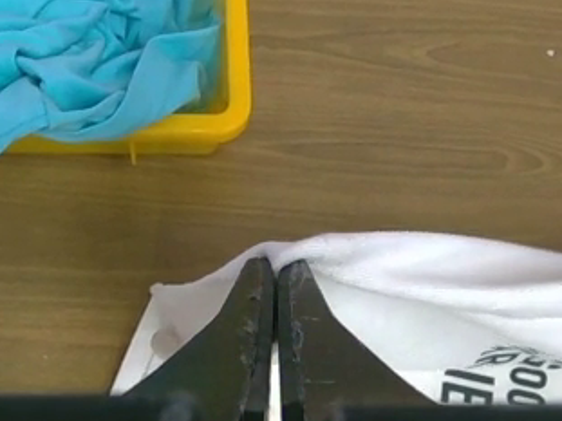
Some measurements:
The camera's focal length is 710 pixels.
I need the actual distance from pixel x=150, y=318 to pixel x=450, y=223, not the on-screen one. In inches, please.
7.5 inches
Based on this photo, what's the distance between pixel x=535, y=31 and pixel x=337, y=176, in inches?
7.5 inches
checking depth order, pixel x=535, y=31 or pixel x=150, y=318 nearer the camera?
pixel x=150, y=318
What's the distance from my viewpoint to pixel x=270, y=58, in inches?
18.1 inches
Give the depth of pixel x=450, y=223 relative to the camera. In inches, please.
17.2 inches
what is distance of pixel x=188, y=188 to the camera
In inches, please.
16.6 inches
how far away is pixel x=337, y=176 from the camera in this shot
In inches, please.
17.2 inches
